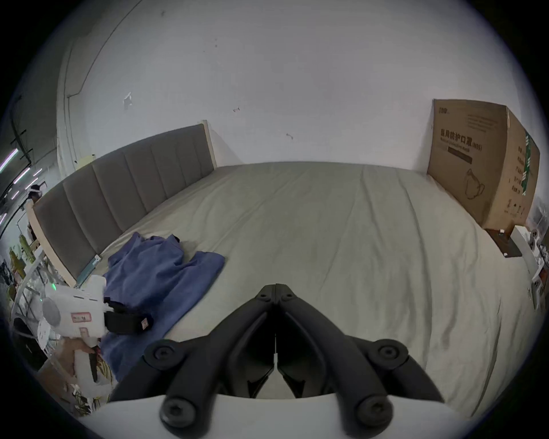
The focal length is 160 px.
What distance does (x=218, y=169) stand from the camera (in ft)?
3.633

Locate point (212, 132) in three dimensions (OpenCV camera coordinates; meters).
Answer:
(-0.457, -0.639, 1.025)

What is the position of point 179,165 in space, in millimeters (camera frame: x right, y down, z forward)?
(-551, -314, 813)

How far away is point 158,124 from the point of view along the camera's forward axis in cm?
107.9

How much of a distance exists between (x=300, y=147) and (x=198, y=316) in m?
0.977

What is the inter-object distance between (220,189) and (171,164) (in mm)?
368

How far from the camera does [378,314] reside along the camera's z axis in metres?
0.196

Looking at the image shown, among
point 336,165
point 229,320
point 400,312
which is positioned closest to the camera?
point 229,320

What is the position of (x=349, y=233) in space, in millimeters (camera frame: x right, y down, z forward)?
(182, 34, 368)

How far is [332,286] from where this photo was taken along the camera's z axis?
10.25 inches

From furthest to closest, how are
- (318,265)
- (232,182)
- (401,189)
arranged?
(232,182) → (401,189) → (318,265)

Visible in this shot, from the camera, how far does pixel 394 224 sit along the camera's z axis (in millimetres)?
368

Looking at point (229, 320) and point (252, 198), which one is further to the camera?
point (252, 198)

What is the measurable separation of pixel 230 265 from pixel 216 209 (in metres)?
0.277

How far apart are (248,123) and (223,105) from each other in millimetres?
227

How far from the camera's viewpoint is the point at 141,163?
0.579 metres

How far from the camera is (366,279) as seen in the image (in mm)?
257

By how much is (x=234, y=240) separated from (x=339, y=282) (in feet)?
0.864

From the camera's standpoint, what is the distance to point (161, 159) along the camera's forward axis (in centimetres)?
68.3

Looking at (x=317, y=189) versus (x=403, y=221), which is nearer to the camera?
(x=403, y=221)

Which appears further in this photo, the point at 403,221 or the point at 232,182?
the point at 232,182

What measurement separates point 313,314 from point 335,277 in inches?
9.08

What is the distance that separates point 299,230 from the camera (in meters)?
0.403
